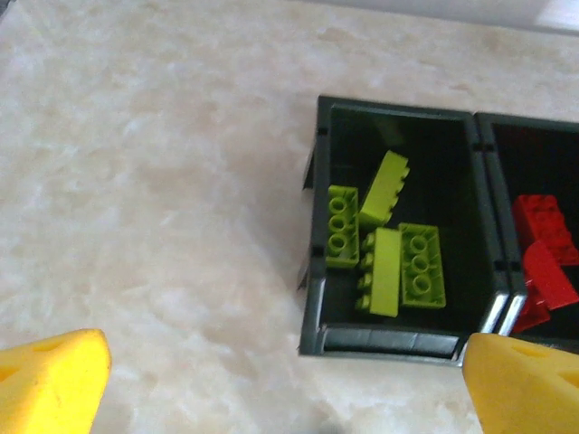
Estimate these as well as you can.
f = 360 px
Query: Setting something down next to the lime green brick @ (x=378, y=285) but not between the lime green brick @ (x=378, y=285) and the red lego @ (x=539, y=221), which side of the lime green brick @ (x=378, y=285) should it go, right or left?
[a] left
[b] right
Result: a
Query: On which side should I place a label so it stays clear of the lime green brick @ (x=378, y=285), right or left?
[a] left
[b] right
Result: a
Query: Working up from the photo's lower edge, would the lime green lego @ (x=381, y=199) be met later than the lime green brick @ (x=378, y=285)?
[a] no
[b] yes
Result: b
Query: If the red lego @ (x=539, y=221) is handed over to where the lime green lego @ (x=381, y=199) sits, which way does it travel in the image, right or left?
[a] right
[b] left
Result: b
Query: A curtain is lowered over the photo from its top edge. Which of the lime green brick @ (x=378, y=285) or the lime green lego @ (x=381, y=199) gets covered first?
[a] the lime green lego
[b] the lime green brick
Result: a
